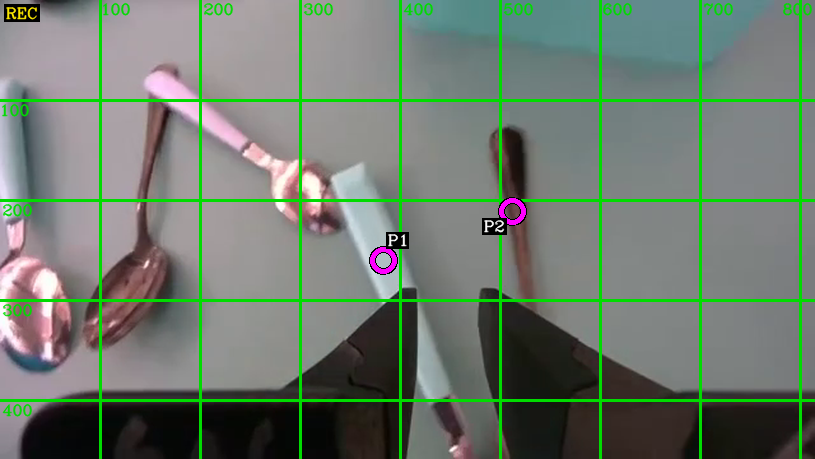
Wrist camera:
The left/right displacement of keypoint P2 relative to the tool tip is 3.4 cm to the right.
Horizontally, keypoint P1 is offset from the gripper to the left.
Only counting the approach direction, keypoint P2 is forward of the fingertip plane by 7.9 cm.
